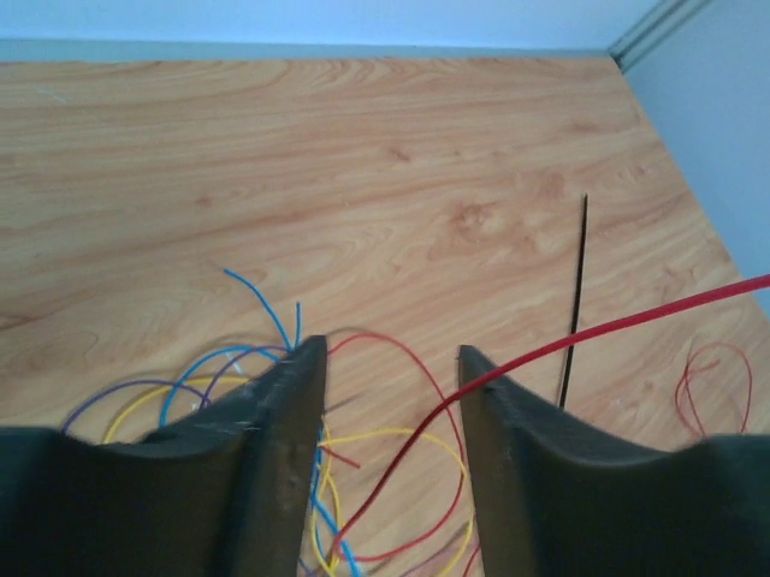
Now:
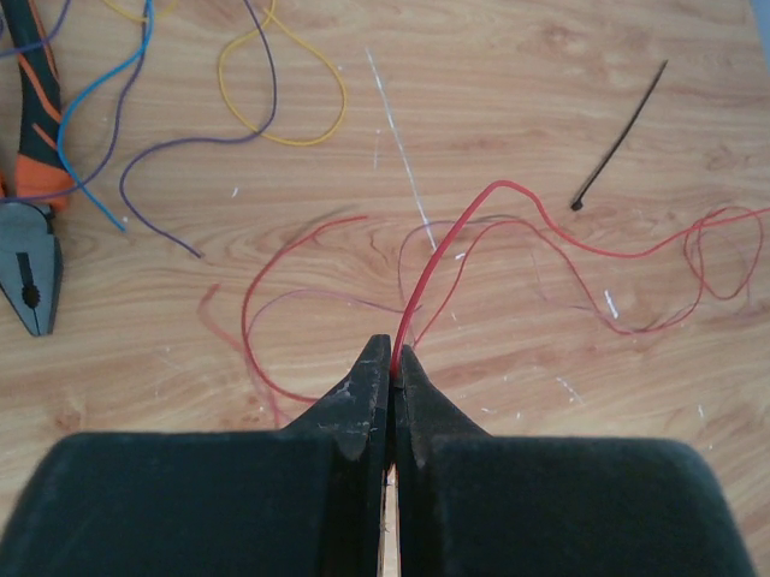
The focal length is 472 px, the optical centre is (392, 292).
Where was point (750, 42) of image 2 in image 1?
[650, 142]
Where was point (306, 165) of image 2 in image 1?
out of view
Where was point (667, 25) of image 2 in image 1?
[574, 155]
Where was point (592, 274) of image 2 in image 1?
hidden
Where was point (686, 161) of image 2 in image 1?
[642, 307]
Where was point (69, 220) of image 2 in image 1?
out of view
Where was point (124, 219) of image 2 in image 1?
out of view
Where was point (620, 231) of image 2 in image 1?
hidden
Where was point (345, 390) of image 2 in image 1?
on the gripper
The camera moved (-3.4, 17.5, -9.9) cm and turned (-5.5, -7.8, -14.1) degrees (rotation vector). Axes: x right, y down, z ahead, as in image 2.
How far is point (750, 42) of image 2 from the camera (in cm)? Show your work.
Match in image 1: (650, 142)
Lens distortion: small
Without the rotation = (650, 142) rotated by (5.5, 7.8, 14.1) degrees = (790, 159)
Disparity in y = 159 - 42 = 117 px
Pixels from centre = 159 - 292 = -133 px
Depth = (focal length × move down - pixels from centre × move ahead) / disparity = (472 × 17.5 - (-133) × (-9.9)) / 117 = (8260 - 1316.7) / 117 = 6943.3 / 117 = 59.3 cm
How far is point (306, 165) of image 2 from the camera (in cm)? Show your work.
Match in image 1: out of view, so can't triangulate
Estimated depth ≈ 31.7 cm
